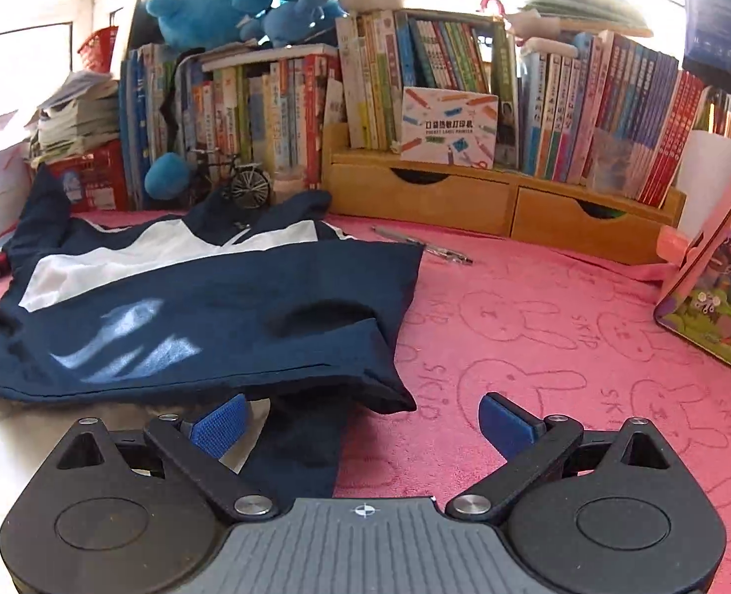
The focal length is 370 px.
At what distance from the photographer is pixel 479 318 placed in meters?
0.312

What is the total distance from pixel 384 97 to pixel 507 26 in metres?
0.205

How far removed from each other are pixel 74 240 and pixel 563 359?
1.923 feet

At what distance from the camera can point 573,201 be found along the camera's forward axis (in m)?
0.404

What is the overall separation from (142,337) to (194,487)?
212mm

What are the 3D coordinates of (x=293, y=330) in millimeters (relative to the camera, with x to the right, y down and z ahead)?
(-46, 21, 237)

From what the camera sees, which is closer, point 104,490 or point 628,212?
point 104,490

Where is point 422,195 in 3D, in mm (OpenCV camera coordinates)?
(72, -129, 458)

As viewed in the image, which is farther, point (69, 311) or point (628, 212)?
point (628, 212)

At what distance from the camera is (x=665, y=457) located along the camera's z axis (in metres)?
0.060

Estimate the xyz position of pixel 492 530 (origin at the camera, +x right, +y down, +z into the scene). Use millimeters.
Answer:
(20, 37, 48)

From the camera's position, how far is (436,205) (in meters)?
0.459

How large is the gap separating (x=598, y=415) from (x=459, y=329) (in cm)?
13.2

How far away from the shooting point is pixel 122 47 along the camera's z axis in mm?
411

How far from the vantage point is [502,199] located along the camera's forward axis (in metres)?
0.433

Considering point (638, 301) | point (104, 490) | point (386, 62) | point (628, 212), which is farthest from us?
point (386, 62)

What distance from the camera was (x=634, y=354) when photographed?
0.269 m

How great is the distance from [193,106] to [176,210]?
0.173 m

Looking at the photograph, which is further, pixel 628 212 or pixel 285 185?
pixel 285 185

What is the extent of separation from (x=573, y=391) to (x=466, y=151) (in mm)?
307

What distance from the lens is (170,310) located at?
0.831ft

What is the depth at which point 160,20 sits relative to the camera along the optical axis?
0.394 m

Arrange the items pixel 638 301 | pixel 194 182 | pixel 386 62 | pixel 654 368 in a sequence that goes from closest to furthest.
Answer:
pixel 654 368
pixel 638 301
pixel 386 62
pixel 194 182
